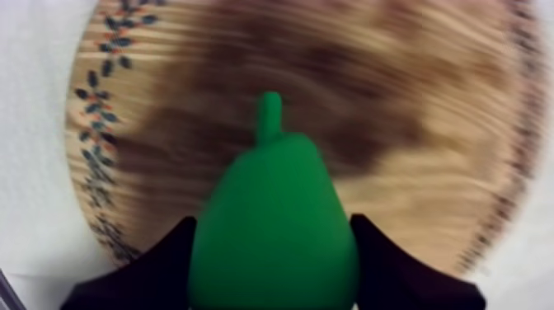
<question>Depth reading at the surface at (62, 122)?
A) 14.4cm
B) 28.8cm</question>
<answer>A) 14.4cm</answer>
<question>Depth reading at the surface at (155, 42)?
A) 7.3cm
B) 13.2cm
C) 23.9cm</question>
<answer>B) 13.2cm</answer>
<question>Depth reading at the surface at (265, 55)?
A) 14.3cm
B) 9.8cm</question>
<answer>A) 14.3cm</answer>
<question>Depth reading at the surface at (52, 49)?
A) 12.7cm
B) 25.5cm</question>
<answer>A) 12.7cm</answer>
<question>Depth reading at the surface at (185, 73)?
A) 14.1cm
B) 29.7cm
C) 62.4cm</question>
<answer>A) 14.1cm</answer>
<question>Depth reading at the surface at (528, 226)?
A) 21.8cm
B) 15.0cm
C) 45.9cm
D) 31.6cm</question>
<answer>A) 21.8cm</answer>
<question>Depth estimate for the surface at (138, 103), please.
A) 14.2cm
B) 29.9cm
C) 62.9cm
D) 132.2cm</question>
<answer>A) 14.2cm</answer>
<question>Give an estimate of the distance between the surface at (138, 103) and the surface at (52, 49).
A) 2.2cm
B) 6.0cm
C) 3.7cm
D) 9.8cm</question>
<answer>B) 6.0cm</answer>
